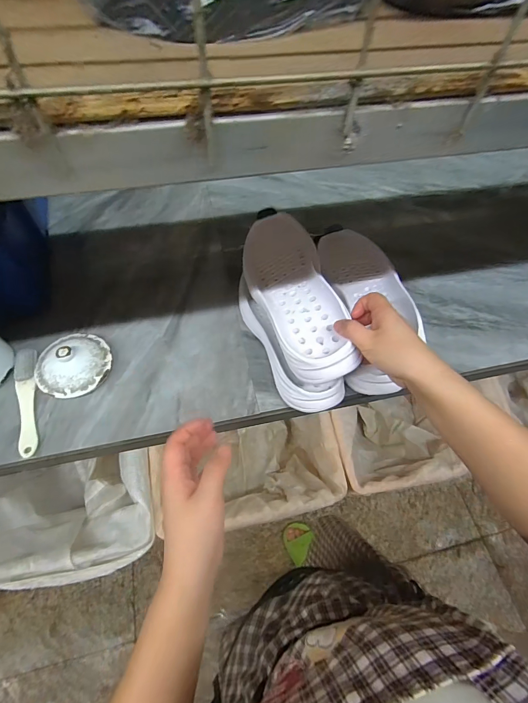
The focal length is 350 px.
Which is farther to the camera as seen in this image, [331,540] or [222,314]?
[331,540]

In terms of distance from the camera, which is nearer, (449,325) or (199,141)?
(199,141)

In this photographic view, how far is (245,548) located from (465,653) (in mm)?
1136

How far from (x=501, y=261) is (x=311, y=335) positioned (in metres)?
0.500

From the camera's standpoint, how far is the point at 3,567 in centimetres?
75.6

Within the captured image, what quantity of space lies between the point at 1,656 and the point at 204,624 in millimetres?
1314

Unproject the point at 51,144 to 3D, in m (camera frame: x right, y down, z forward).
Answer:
(-0.091, -0.089, 0.150)

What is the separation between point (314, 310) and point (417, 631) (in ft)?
1.065

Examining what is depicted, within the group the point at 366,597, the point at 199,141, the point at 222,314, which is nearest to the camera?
the point at 199,141

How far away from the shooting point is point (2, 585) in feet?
2.511

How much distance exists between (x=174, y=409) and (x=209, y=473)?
0.651 feet

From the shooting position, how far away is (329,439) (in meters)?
0.895

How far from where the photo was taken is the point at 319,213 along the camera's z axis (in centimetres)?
73.0

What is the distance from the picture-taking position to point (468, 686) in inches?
7.00

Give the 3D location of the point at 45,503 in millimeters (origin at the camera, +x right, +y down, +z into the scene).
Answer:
(-637, 446, 1019)

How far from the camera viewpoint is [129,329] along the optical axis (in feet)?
1.828

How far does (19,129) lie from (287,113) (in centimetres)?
11.5

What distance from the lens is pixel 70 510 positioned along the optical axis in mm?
1060

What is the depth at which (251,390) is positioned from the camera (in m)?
0.508

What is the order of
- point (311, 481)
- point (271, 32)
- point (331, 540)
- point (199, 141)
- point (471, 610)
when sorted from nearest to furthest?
point (199, 141) < point (271, 32) < point (331, 540) < point (311, 481) < point (471, 610)

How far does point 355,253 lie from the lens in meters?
0.586

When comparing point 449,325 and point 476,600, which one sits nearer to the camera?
point 449,325

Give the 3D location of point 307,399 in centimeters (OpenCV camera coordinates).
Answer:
(5.8, 6.4, 46.7)
